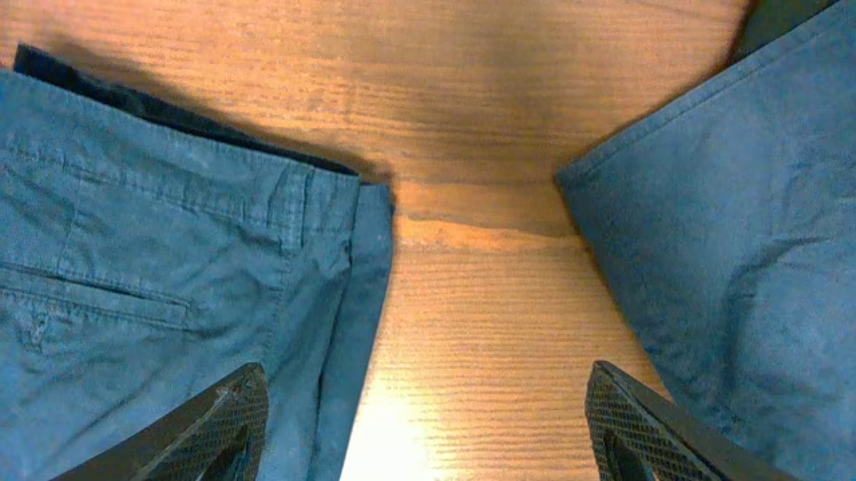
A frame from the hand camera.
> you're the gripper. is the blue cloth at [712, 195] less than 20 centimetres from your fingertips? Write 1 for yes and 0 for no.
0
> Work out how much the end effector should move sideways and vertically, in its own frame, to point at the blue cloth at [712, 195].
right by 20.4 centimetres; down by 2.8 centimetres
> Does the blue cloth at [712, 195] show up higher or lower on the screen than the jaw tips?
higher
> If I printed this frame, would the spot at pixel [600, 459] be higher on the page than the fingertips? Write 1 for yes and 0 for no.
0
